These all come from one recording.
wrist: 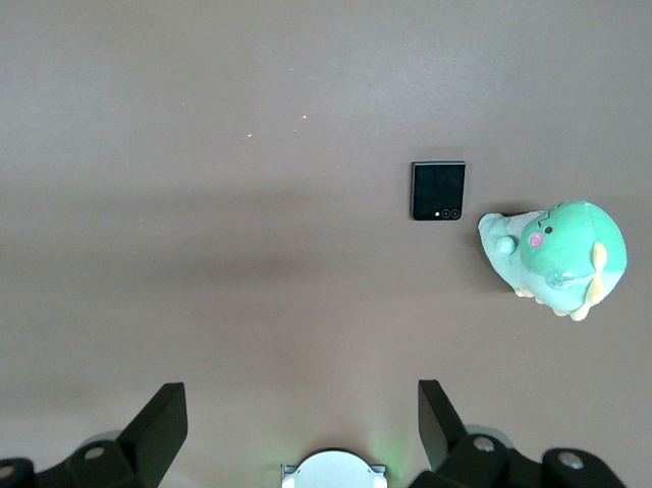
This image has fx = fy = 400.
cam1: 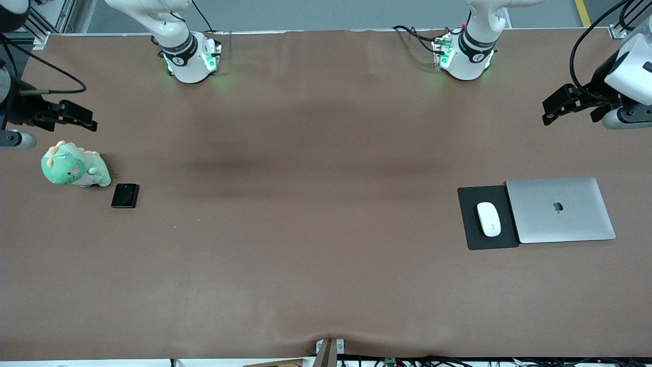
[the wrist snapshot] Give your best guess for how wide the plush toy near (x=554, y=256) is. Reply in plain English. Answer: That'd be about 0.163 meters.
